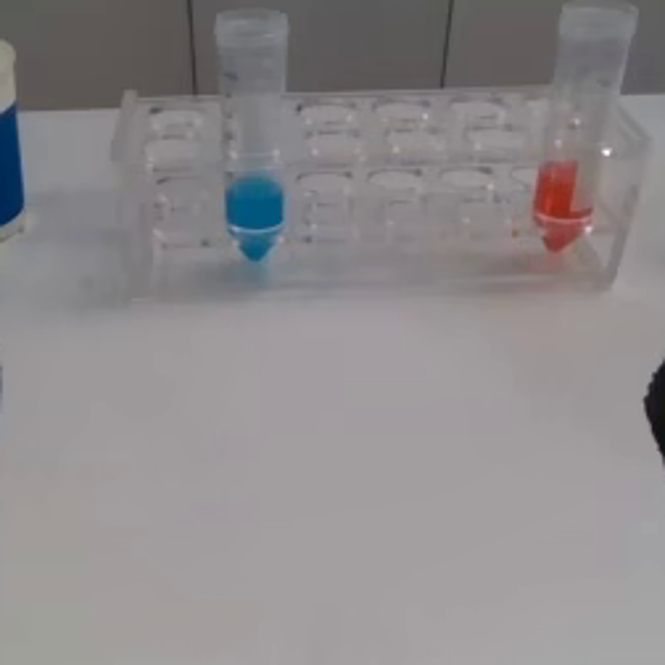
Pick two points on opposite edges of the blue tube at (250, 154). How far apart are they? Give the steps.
True size ~ 11.0 cm
Edge pixels: (250, 9), (250, 259)
Size in the image = 259 - 9 = 250 px
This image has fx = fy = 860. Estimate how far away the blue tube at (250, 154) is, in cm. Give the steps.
Distance from the camera = focal length * true size / size in the image = 860 * 11.0 / 250 = 37.8 cm
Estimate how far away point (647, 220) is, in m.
0.463
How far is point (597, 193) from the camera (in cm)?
39.1
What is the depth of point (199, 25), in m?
1.323
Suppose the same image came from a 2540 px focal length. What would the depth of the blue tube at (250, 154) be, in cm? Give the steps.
Distance from the camera = focal length * true size / size in the image = 2540 * 11.0 / 250 = 111.8 cm
